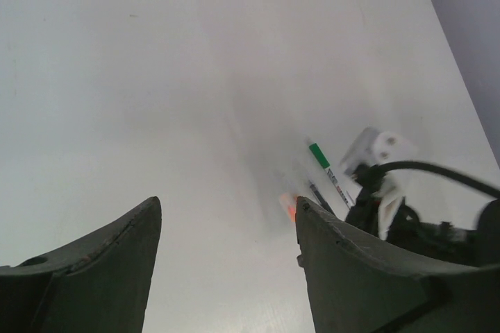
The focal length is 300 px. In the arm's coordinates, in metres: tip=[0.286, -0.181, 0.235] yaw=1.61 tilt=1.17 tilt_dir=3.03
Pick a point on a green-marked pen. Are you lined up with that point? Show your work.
Green-marked pen: pixel (319, 156)
Going straight down, the gripper lands at: (165, 229)
Gap right in the image ≈ 0.223 m
Gap up in the image ≈ 0.111 m
Image right, in the arm's axes = (cos(yaw), sin(yaw)) = (cos(1.61), sin(1.61)) = (-0.039, 0.999)
Image up, in the arm's axes = (-sin(yaw), cos(yaw)) = (-0.999, -0.039)
Move = gap right · image right + gap up · image up = 0.223 · (-0.039, 0.999) + 0.111 · (-0.999, -0.039) = (-0.120, 0.218) m
New position = tip + move = (0.286, -0.181) + (-0.120, 0.218) = (0.166, 0.037) m
Length of the move = √((-0.120)² + 0.218²) = 0.249 m
Lined up (within 0.02 m)? 0.249 ≥ 0.02, so no
